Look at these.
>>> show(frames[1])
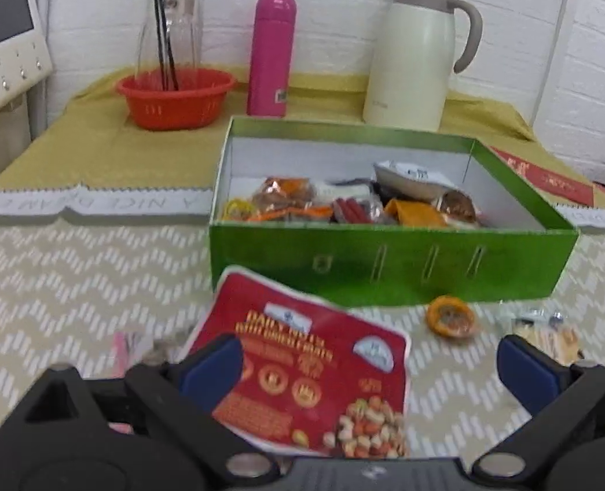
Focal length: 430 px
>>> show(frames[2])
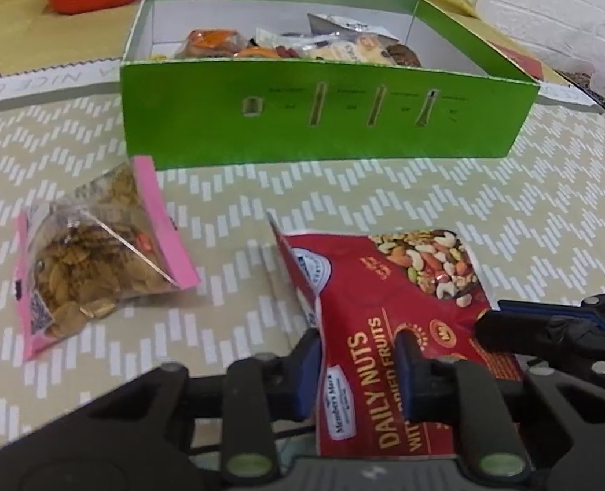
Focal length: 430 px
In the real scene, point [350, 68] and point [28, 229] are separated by seven inches, point to point.
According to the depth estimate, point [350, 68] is nine inches from the camera.
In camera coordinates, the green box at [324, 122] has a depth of ten inches.
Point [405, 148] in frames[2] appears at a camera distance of eleven inches.
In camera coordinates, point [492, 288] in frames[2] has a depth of eight inches.
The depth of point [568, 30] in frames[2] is thirty-one inches.
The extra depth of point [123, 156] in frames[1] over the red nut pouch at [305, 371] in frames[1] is eleven inches.
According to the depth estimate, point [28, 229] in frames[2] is seven inches from the camera.
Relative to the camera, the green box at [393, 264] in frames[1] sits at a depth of eleven inches.
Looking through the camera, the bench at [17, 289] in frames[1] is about eleven inches away.
